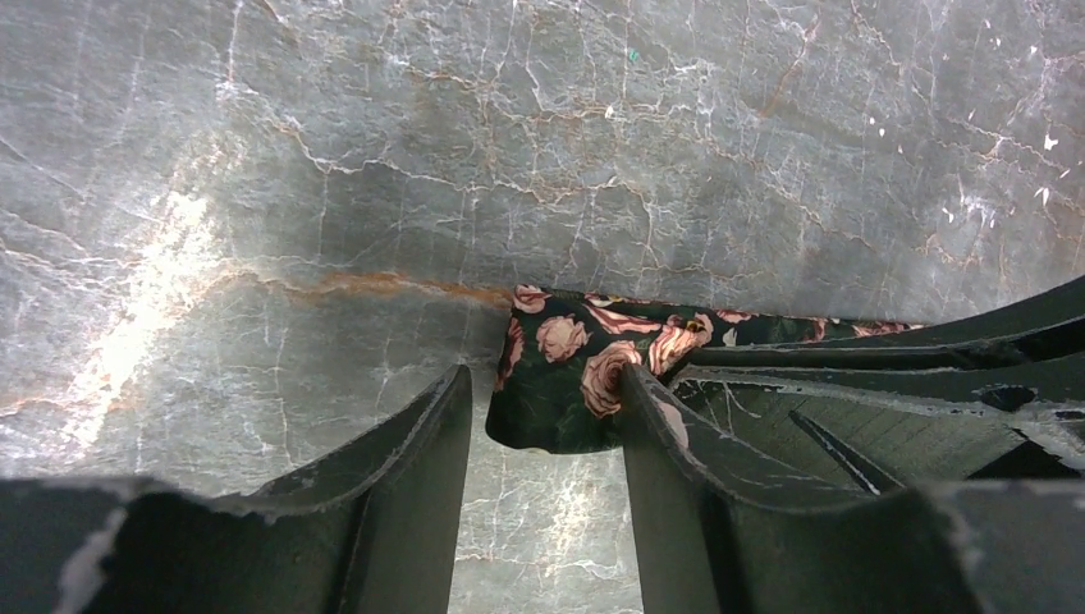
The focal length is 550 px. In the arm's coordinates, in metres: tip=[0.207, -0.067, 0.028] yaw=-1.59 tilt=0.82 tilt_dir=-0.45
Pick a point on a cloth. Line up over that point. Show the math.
Cloth: at (577, 333)
Going straight down, the gripper lands at: (543, 377)
Gap right in the picture ≈ 0.009 m
Gap up in the picture ≈ 0.012 m
Picture right, in the arm's axes = (cos(yaw), sin(yaw)) = (cos(-1.59), sin(-1.59)) = (-0.019, -1.000)
Picture up, in the arm's axes = (-sin(yaw), cos(yaw)) = (1.000, -0.019)
Move = gap right * picture right + gap up * picture up = 0.009 * (-0.019, -1.000) + 0.012 * (1.000, -0.019) = (0.012, -0.009) m
Target = tip + move = (0.207, -0.067) + (0.012, -0.009) = (0.219, -0.076) m
Distance to move = sqrt(0.012^2 + (-0.009)^2) = 0.015 m
Lined up before the move (within 0.02 m)? 0.015 < 0.02, so yes
